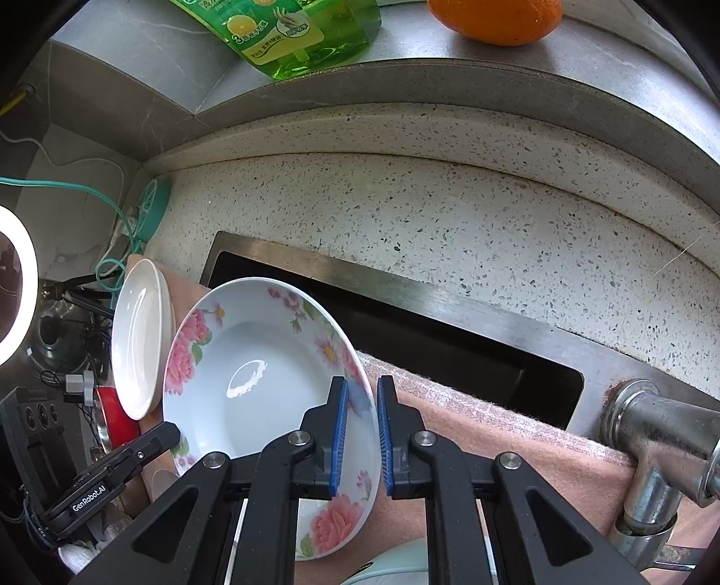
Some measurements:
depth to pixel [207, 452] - 17.0 centimeters
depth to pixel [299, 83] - 14.7 centimeters
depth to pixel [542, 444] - 10.2 centimeters
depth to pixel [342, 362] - 13.3 centimeters
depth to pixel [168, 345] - 20.6 centimeters
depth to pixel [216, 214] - 28.3 centimeters
